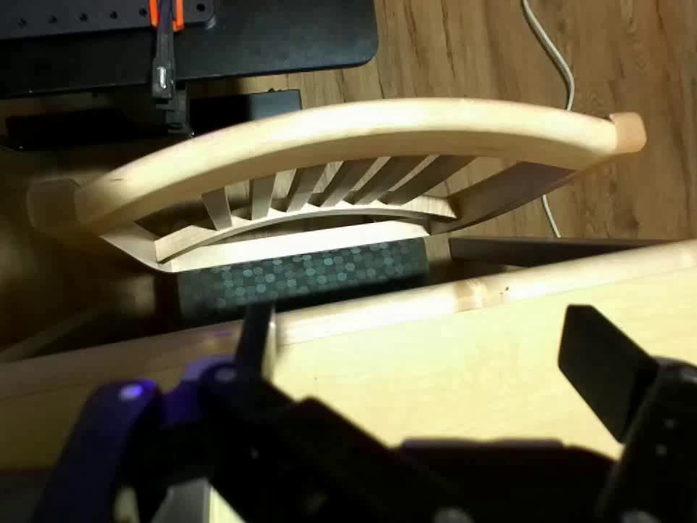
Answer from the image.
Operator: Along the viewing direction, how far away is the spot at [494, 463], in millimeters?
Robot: Approx. 92 mm.
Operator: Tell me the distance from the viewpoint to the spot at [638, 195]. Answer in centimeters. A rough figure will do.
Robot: Approx. 147 cm.
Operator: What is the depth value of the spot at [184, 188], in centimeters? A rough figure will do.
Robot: Approx. 38 cm.
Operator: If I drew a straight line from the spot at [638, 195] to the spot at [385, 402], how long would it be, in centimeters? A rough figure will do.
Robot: Approx. 125 cm.
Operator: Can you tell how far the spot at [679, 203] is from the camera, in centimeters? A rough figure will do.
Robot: Approx. 150 cm.
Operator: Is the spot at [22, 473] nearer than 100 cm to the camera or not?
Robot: Yes.
